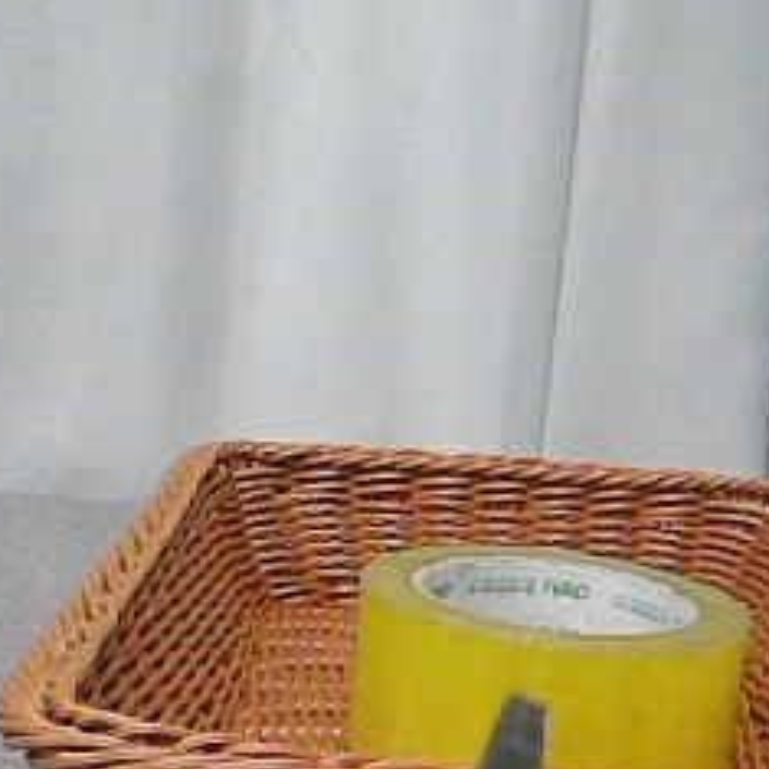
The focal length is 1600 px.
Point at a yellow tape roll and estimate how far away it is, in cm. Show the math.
Pixel: (629, 649)
Opposite edges: (358, 643), (740, 677)
Apparent size = √((740 − 358)² + (677 − 643)²) = 384 px
True size ≈ 10.3 cm
Distance from the camera = focal length × true size ÷ apparent size = 1600 × 10.3 ÷ 384 = 42.9 cm
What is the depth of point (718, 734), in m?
0.433
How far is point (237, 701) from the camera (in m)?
0.500
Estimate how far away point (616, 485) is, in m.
0.621
